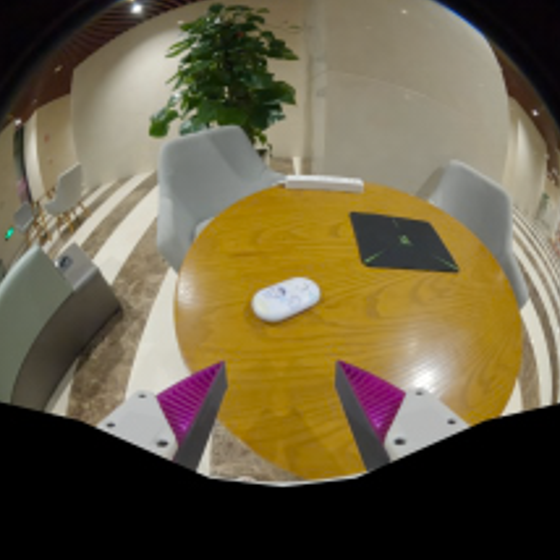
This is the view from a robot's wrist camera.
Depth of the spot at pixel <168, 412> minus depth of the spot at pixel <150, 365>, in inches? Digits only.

-36.7

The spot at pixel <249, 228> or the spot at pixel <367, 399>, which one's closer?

spot at pixel <367, 399>

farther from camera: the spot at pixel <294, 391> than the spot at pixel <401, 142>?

no

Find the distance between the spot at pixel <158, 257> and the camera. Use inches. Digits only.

65.1

